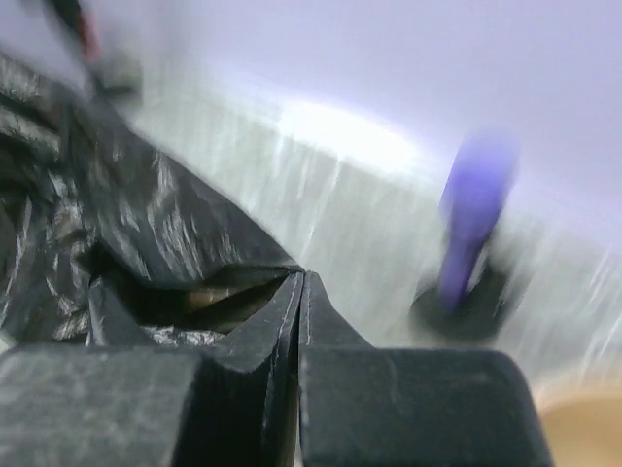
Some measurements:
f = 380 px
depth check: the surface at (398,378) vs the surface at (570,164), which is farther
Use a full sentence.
Comparing the surface at (570,164) and the surface at (398,378), the more distant object is the surface at (570,164).

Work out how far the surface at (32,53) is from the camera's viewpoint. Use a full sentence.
The estimated depth of the surface at (32,53) from the camera is 69.0 cm.

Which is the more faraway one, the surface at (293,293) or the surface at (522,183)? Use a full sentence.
Of the surface at (293,293) and the surface at (522,183), the one farther from the camera is the surface at (522,183).

